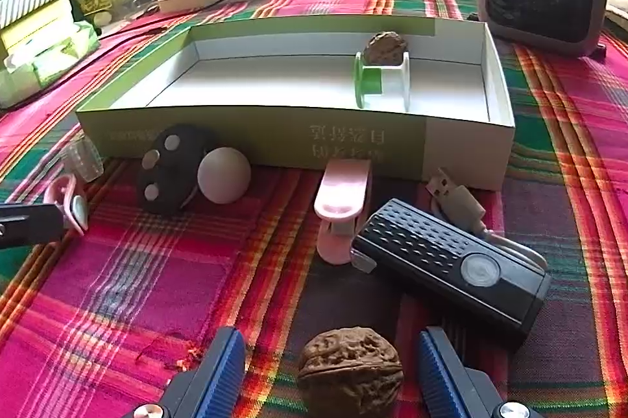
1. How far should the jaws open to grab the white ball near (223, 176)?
25 mm, roughly.
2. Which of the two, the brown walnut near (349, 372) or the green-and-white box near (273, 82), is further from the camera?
I think the green-and-white box.
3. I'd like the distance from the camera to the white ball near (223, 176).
Around 169 mm.
